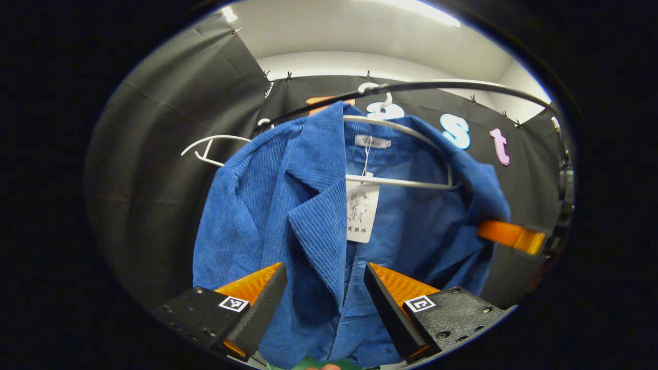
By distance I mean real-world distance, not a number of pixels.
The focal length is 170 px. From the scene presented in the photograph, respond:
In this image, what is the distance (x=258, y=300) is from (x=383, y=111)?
2.772ft

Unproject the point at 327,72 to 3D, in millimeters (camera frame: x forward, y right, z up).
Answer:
(865, -4, 898)

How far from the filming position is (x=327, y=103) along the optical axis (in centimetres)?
28.3

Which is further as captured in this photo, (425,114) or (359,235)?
(425,114)

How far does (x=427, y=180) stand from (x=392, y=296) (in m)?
0.174

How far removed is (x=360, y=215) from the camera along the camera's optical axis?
19.4 centimetres

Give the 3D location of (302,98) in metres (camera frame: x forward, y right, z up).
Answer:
(0.800, -0.146, 0.570)

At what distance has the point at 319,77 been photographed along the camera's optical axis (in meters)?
0.823

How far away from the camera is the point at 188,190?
46.5 centimetres

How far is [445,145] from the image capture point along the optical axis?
172 mm

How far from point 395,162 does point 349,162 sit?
0.222 feet

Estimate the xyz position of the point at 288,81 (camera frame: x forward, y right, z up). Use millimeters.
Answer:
(867, -266, 804)

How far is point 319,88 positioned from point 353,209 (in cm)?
91.4

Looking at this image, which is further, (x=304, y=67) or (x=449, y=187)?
(x=304, y=67)

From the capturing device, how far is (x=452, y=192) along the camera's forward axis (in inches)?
7.07

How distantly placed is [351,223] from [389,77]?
1151 millimetres

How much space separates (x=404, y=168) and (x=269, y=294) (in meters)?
0.226

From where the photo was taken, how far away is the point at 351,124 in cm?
21.1

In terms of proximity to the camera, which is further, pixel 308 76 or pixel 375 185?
pixel 308 76

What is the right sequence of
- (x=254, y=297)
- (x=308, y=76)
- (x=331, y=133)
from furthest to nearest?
(x=308, y=76)
(x=331, y=133)
(x=254, y=297)

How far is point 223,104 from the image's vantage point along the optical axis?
0.570 metres

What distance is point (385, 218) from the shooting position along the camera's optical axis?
197mm

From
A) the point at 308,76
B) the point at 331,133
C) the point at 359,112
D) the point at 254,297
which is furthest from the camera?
the point at 308,76
